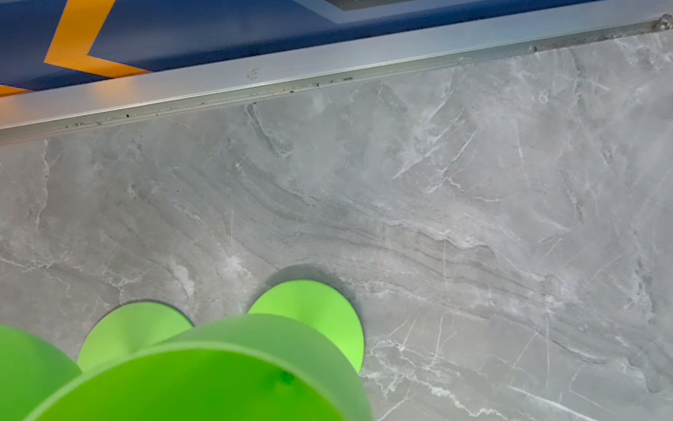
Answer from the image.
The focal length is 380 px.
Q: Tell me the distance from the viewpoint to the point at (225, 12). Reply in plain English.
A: From the look of it, the point at (225, 12) is 252 millimetres from the camera.
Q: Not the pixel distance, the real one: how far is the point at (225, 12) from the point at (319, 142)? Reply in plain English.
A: The point at (319, 142) lies at a distance from the point at (225, 12) of about 92 millimetres.
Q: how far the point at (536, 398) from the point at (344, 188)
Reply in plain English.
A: The straight-line distance between the point at (536, 398) and the point at (344, 188) is 171 millimetres.
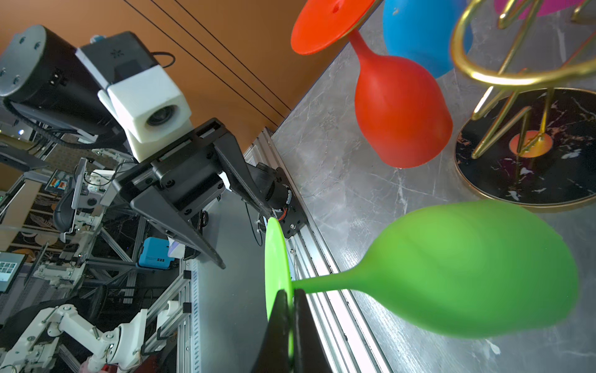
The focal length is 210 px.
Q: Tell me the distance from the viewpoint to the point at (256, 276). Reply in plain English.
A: From the look of it, the point at (256, 276) is 528 millimetres from the camera.
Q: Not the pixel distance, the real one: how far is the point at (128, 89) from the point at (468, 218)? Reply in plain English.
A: The point at (468, 218) lies at a distance from the point at (128, 89) of about 201 millimetres.
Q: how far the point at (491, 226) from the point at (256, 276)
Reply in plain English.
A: The straight-line distance between the point at (491, 226) and the point at (256, 276) is 500 millimetres.
